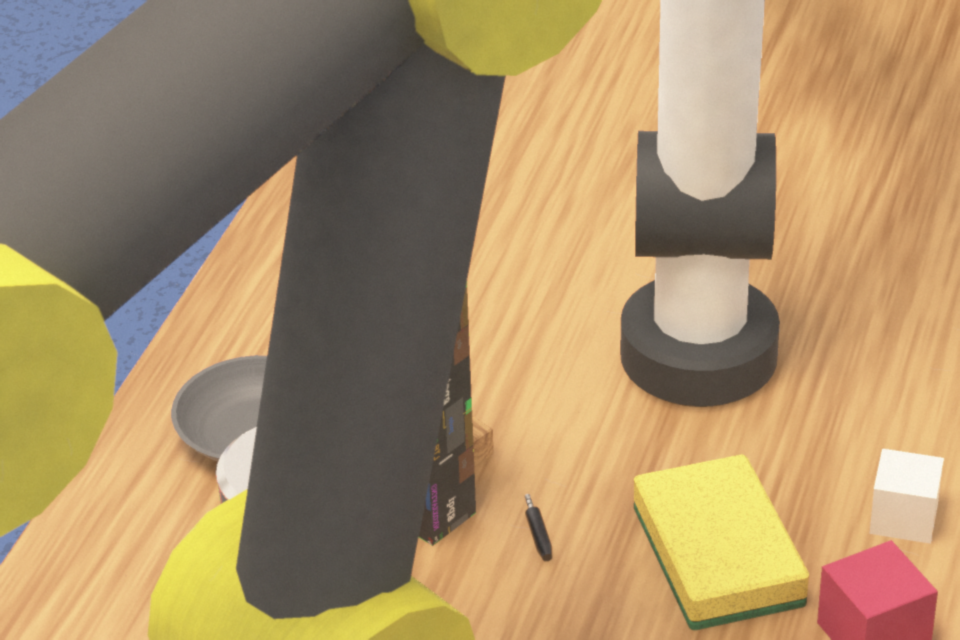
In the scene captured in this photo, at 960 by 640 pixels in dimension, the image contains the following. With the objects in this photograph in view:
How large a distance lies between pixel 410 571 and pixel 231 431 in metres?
0.37

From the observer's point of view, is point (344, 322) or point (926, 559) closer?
point (344, 322)

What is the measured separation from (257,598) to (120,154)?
0.919 feet

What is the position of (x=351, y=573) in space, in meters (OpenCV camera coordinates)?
(-0.055, 0.108, 1.028)

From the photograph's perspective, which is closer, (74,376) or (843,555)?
(74,376)

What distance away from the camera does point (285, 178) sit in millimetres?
1608

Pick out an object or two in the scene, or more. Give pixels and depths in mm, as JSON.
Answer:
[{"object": "cube", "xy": [876, 597], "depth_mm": 1227}, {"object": "plug", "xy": [538, 530], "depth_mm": 1322}]

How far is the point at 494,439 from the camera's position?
54.94 inches

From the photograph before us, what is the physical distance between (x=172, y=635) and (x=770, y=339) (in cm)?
46.9

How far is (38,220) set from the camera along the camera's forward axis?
819 millimetres

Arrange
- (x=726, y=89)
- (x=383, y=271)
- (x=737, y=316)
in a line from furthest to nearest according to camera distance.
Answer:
1. (x=737, y=316)
2. (x=726, y=89)
3. (x=383, y=271)

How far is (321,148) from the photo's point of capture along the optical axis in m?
0.95

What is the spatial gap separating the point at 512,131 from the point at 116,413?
0.37 m

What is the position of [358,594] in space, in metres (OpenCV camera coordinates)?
(-0.052, 0.118, 1.034)

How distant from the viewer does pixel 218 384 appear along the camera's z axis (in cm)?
142.1

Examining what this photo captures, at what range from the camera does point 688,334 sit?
1.40 m

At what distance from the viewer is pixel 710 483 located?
4.344 ft

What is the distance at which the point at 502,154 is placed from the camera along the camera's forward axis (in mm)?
1624
